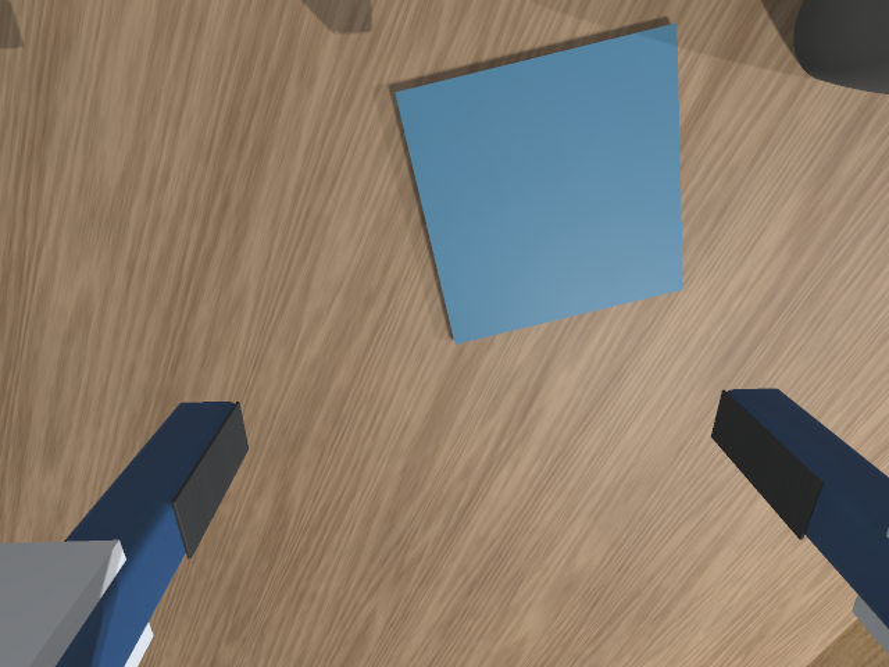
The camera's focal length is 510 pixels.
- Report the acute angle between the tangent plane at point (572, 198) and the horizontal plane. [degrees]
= 0
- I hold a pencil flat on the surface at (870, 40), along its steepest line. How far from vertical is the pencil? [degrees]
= 4
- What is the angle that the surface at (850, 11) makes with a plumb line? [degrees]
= 6
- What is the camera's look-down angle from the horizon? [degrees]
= 65
